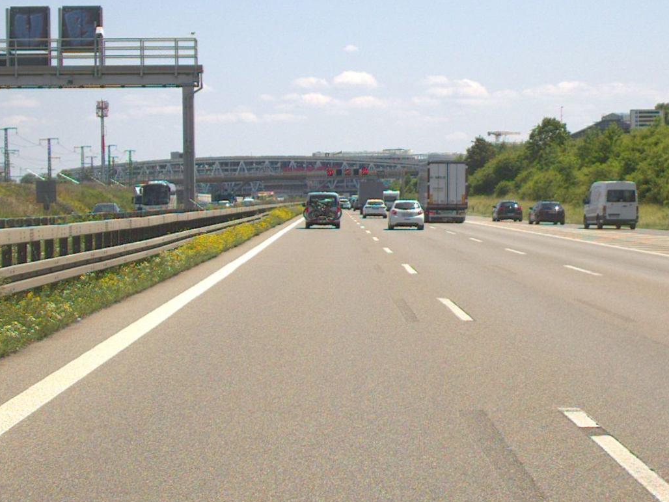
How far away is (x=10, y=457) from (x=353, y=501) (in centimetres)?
265

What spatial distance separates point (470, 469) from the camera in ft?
41.1

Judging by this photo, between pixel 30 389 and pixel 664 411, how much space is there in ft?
16.2

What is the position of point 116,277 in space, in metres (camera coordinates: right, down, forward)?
(-3.16, 0.38, 32.45)

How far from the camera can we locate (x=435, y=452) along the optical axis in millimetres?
13331

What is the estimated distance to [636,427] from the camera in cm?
1479

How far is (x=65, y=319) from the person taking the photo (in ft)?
77.9

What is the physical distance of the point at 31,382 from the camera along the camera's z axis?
18.1 meters

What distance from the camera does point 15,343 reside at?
20429mm

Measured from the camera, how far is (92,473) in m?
12.2

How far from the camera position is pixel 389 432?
47.4 ft

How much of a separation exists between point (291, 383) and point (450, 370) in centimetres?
181

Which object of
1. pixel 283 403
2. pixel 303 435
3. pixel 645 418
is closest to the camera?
pixel 303 435

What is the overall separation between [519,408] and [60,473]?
4.84 meters

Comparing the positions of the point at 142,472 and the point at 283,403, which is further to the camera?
the point at 283,403

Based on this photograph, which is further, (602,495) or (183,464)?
(183,464)

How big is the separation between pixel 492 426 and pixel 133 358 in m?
6.65

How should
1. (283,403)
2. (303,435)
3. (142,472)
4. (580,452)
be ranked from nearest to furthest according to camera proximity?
1. (142,472)
2. (580,452)
3. (303,435)
4. (283,403)

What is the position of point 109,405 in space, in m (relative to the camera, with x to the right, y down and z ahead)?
(-1.63, 1.11, 16.21)

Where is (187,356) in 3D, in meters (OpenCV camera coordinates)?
(-1.38, 0.98, 21.01)

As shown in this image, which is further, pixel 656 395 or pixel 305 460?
pixel 656 395

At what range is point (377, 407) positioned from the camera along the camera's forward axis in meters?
16.2

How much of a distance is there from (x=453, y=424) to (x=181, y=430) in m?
1.84
